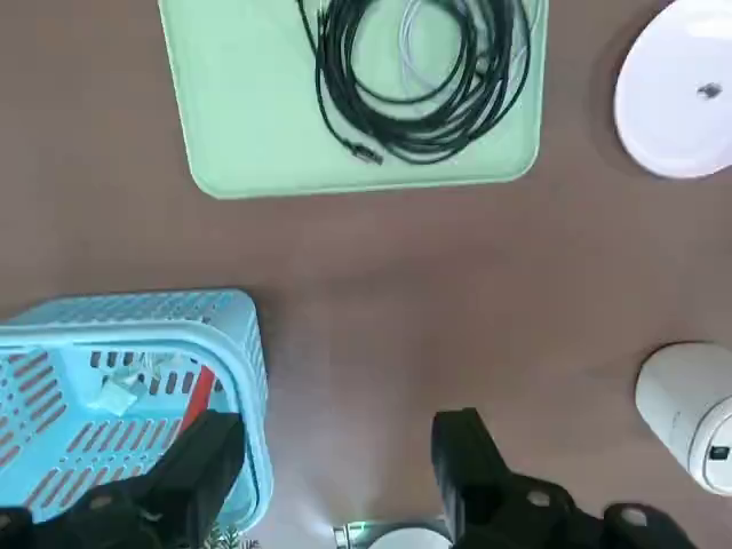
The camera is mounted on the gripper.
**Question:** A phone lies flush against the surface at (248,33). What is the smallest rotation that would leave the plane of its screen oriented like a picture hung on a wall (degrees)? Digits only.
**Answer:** 89

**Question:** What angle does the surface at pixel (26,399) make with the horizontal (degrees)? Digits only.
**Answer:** 85

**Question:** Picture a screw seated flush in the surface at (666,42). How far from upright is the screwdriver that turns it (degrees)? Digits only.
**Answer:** 8

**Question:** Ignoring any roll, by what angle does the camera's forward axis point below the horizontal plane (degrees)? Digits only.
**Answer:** 70

